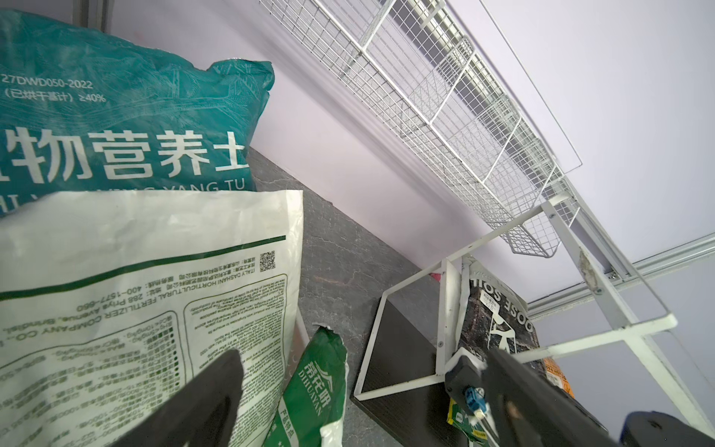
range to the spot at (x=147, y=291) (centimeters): 13.8
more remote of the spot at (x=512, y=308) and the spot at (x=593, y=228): spot at (x=593, y=228)
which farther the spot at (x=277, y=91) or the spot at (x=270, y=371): spot at (x=277, y=91)
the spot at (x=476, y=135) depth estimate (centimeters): 48.8
